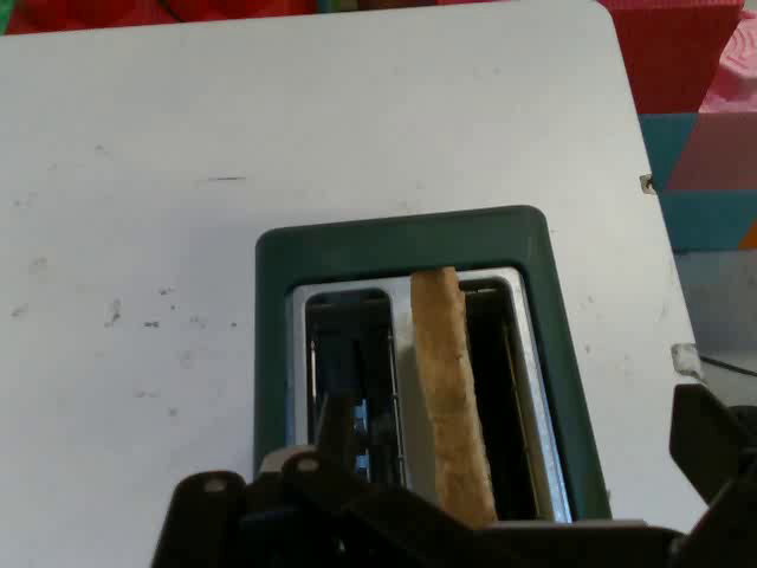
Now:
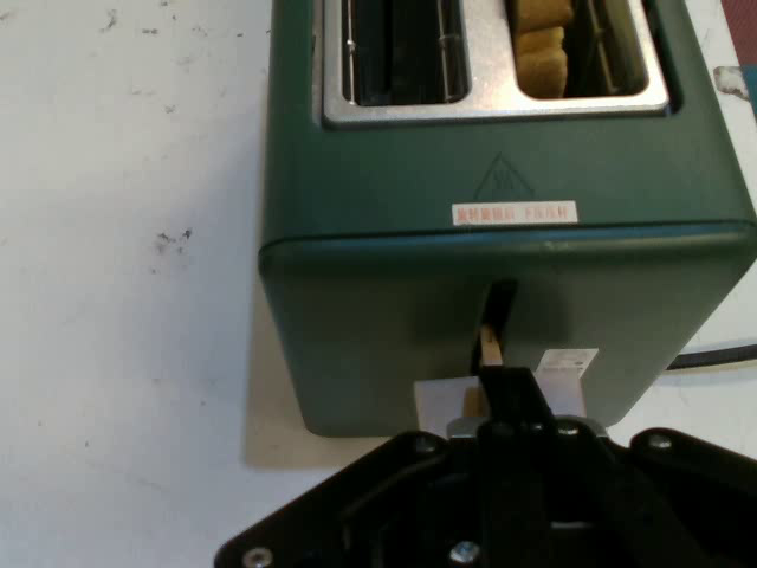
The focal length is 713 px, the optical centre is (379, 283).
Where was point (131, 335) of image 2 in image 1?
out of view
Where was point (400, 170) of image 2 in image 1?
out of view
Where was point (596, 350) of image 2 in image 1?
out of view
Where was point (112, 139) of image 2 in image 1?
[119, 447]
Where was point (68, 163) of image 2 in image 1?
[79, 477]
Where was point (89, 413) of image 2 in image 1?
out of view
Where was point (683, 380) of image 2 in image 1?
out of view
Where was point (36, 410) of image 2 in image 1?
out of view
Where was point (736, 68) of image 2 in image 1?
[692, 345]
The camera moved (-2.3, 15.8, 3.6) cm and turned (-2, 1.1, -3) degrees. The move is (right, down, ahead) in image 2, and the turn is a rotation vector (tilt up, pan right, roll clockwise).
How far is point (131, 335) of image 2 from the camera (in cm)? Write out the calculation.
In image 1: out of view, so can't triangulate
Estimated depth: about 34.5 cm
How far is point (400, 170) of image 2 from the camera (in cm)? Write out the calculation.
In image 1: out of view, so can't triangulate
Estimated depth: about 18.5 cm
